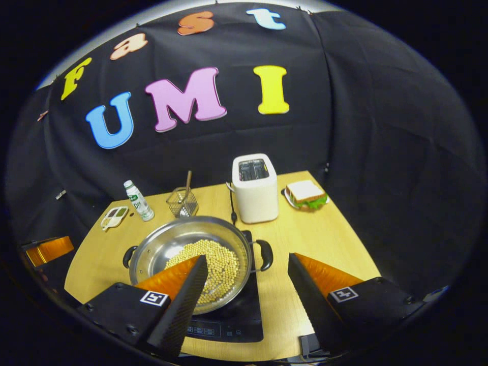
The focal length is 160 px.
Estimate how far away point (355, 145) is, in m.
0.720
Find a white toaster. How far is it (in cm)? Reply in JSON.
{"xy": [254, 182], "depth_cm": 43.7}
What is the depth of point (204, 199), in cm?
70.0
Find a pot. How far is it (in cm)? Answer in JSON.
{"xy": [146, 258], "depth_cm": 31.7}
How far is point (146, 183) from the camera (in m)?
0.849
